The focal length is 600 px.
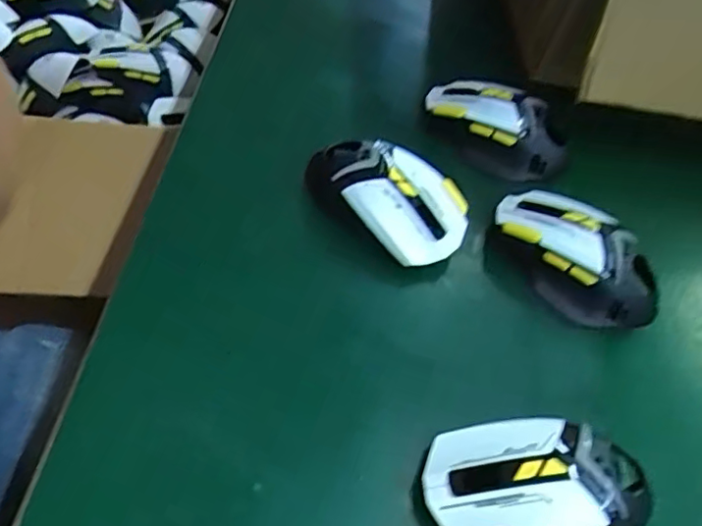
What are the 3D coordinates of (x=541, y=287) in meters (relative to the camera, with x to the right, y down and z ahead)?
(0.122, 0.015, 0.382)

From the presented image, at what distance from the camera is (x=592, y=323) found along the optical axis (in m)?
0.378

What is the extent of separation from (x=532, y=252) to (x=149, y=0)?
2.152 ft

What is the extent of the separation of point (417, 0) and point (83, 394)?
41.2 centimetres

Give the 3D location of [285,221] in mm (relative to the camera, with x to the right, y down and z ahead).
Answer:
(-43, -28, 395)

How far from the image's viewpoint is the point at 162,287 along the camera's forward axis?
376mm

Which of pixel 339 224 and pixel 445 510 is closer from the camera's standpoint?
pixel 445 510

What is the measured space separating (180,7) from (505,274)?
58.7cm

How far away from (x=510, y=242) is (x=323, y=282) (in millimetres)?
124

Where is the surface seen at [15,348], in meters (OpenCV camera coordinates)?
(-0.254, 0.065, 0.452)

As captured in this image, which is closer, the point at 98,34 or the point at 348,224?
the point at 348,224

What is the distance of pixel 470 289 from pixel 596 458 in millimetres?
133

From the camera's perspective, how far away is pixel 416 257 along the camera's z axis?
1.247ft

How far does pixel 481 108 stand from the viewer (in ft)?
1.444

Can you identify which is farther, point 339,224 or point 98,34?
point 98,34

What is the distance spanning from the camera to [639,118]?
0.453 m

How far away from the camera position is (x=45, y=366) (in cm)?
44.5

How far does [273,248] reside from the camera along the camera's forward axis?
39.3cm

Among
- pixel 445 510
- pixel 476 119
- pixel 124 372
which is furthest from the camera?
pixel 476 119

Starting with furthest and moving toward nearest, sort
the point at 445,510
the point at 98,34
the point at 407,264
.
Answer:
the point at 98,34 > the point at 407,264 > the point at 445,510

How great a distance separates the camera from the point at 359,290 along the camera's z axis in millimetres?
378

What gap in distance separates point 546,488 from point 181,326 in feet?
0.724

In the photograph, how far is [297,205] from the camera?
0.396m
